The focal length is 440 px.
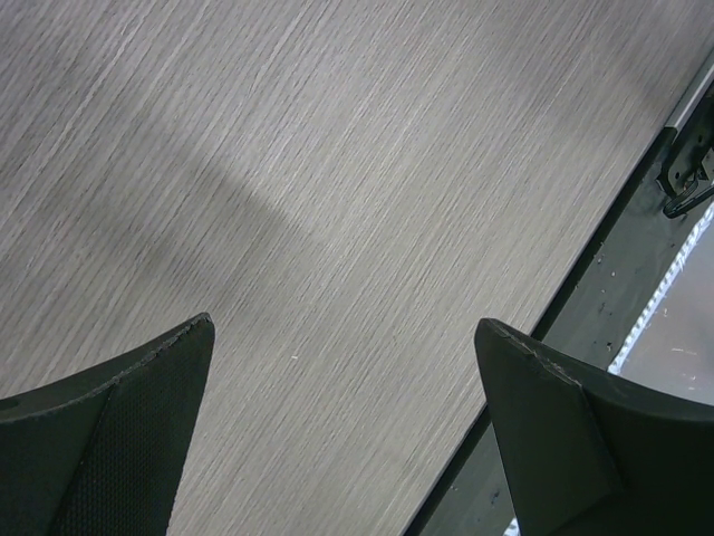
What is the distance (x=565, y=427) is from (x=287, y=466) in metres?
0.23

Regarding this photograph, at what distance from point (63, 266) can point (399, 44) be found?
0.20 meters

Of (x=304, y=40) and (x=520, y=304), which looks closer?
(x=304, y=40)

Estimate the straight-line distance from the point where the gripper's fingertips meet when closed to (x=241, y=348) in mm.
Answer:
117

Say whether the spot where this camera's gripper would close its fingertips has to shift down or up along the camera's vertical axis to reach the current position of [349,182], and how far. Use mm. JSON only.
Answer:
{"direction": "up", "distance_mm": 68}

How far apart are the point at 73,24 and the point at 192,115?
0.179 ft

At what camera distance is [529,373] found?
10.5 cm

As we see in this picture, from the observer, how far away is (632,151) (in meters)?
0.36

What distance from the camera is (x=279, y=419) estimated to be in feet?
0.88

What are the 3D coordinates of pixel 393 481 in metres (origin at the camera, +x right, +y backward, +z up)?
(0.027, -0.329, -0.160)

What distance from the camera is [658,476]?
0.06m

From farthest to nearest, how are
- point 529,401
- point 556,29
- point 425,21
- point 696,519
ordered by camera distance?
point 556,29
point 425,21
point 529,401
point 696,519

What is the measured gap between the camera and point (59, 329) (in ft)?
0.66

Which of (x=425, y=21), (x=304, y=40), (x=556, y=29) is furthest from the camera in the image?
(x=556, y=29)

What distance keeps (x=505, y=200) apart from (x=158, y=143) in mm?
225

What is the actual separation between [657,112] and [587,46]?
0.11m

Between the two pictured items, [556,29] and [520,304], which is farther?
[520,304]

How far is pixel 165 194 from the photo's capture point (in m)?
0.21

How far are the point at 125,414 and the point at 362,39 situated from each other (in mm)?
215

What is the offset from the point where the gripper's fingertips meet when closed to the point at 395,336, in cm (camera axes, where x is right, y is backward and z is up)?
(2.8, -14.5, -2.6)

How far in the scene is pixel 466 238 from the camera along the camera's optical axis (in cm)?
30.2

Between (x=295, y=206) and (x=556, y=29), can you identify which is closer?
(x=295, y=206)

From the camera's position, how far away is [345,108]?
23.8cm

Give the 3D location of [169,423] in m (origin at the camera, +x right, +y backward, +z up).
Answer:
(-0.048, -0.110, -0.039)

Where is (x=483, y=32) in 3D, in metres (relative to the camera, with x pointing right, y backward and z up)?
(0.077, -0.266, 0.145)

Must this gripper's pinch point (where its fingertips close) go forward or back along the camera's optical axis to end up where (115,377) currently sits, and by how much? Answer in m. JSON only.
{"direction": "back", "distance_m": 0.059}

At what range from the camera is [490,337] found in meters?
0.13
